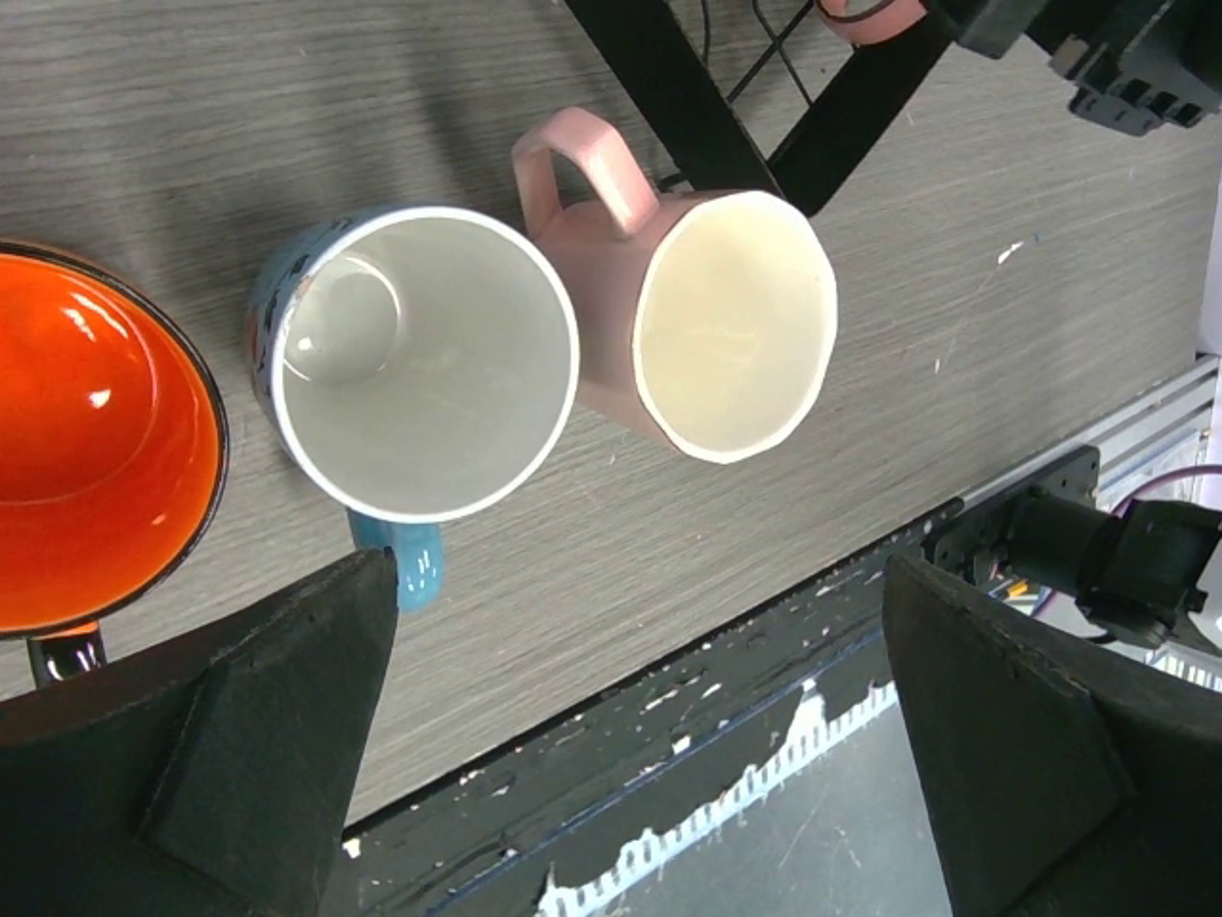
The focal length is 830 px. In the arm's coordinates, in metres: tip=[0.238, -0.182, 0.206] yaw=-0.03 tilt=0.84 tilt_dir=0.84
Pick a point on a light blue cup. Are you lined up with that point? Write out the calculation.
Light blue cup: at (411, 333)
Spot straight below the gripper: (382, 424)
Gap right in the image ≈ 0.025 m
Gap up in the image ≈ 0.023 m
Image right, in the arm's axes = (cos(yaw), sin(yaw)) = (cos(-0.03), sin(-0.03)) = (1.000, -0.030)
Image up, in the arm's axes = (-sin(yaw), cos(yaw)) = (0.030, 1.000)
Move = gap right × image right + gap up × image up = 0.025 × (1.000, -0.030) + 0.023 × (0.030, 1.000) = (0.026, 0.022) m
Target = tip + move = (0.238, -0.182) + (0.026, 0.022) = (0.264, -0.160) m
Length of the move = √(0.026² + 0.022²) = 0.034 m
Lined up (within 0.02 m)? 0.034 ≥ 0.02, so no
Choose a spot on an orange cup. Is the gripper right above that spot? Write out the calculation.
Orange cup: at (35, 434)
Spot straight below the gripper: (382, 424)
Gap right in the image ≈ -0.089 m
Gap up in the image ≈ 0.000 m
Image right, in the arm's axes = (cos(yaw), sin(yaw)) = (cos(-0.03), sin(-0.03)) = (1.000, -0.030)
Image up, in the arm's axes = (-sin(yaw), cos(yaw)) = (0.030, 1.000)
Move = gap right × image right + gap up × image up = -0.089 × (1.000, -0.030) + 0.000 × (0.030, 1.000) = (-0.089, 0.003) m
Target = tip + move = (0.238, -0.182) + (-0.089, 0.003) = (0.149, -0.179) m
Length of the move = √((-0.089)² + 0.003²) = 0.089 m
Lined up (within 0.02 m)? 0.089 ≥ 0.02, so no
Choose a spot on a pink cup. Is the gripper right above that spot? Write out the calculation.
Pink cup: at (699, 277)
Spot straight below the gripper: (382, 424)
Gap right in the image ≈ 0.099 m
Gap up in the image ≈ 0.043 m
Image right, in the arm's axes = (cos(yaw), sin(yaw)) = (cos(-0.03), sin(-0.03)) = (1.000, -0.030)
Image up, in the arm's axes = (-sin(yaw), cos(yaw)) = (0.030, 1.000)
Move = gap right × image right + gap up × image up = 0.099 × (1.000, -0.030) + 0.043 × (0.030, 1.000) = (0.100, 0.040) m
Target = tip + move = (0.238, -0.182) + (0.100, 0.040) = (0.338, -0.142) m
Length of the move = √(0.100² + 0.040²) = 0.108 m
Lined up (within 0.02 m)? 0.108 ≥ 0.02, so no
